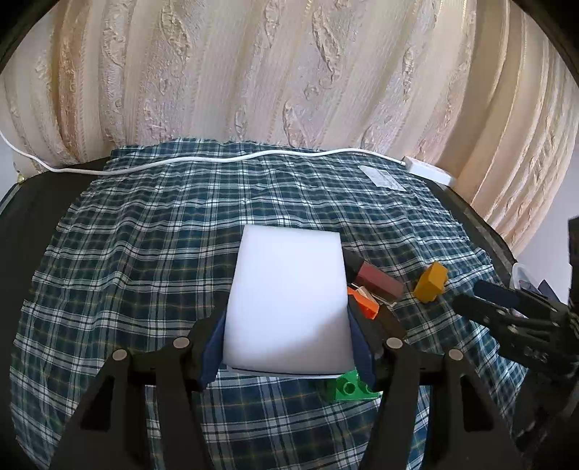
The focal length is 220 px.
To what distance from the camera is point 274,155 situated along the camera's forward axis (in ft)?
1.19

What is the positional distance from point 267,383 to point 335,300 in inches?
3.00

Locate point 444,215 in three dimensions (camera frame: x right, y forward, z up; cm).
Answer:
(30.3, 34.3, 5.1)

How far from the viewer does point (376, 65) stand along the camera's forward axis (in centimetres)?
27.6

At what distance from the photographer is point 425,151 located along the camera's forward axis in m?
0.45

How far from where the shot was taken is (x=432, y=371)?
58 millimetres

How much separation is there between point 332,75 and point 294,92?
0.244 feet

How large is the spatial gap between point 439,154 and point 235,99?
1.719 ft

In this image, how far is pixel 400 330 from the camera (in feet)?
0.49

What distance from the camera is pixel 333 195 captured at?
0.981 feet

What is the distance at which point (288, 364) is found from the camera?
87 mm

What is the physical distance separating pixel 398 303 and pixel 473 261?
201 mm

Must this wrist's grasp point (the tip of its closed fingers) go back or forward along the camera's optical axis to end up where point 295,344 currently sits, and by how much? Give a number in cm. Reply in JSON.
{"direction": "back", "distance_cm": 3.9}

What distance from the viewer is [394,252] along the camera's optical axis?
240 millimetres

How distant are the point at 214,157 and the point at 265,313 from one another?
0.31m

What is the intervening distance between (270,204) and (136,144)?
30.1cm

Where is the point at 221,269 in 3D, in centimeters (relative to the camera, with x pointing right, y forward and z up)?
(-5.4, 18.3, -2.3)

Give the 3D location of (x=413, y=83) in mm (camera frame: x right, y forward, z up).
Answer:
(253, 301, 314)

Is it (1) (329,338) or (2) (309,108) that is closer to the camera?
(1) (329,338)

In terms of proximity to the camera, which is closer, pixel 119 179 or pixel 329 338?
pixel 329 338

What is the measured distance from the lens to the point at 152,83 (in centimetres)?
24.2

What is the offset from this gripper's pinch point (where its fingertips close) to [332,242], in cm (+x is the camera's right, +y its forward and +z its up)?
(2.8, 0.0, 3.5)

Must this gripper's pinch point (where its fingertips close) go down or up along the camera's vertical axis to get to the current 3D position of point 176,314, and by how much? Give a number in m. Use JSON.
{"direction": "down", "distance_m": 0.020}

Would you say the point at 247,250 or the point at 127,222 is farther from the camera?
the point at 127,222

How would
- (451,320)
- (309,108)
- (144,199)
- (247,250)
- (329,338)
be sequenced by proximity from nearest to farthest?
(329,338) < (247,250) < (451,320) < (144,199) < (309,108)

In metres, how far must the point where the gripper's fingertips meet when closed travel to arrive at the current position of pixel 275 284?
0.03

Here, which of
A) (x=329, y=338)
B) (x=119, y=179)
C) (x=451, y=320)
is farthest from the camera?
(x=119, y=179)
